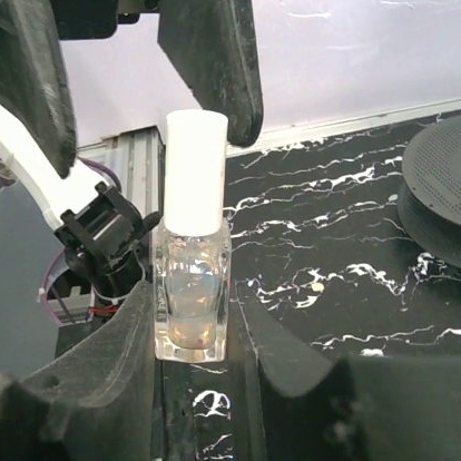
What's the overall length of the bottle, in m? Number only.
0.067
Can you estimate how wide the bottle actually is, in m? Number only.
0.020
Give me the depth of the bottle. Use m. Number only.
0.126
